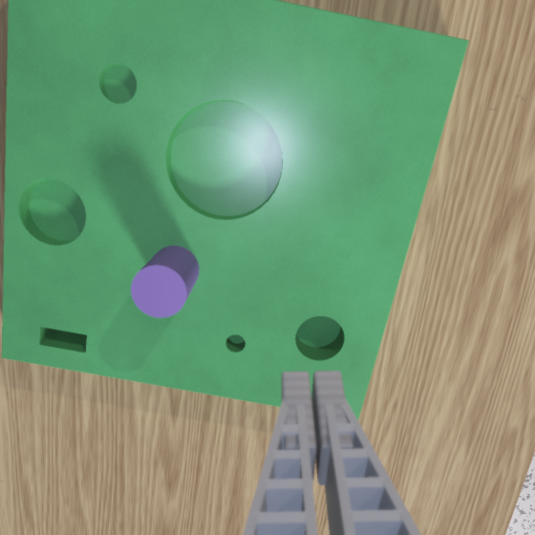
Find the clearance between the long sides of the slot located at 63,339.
Roughly 1 cm

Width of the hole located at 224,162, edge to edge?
Roughly 5 cm

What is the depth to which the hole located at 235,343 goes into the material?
Roughly 1 cm

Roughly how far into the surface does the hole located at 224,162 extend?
Roughly 1 cm

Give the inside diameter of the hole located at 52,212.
Roughly 3 cm

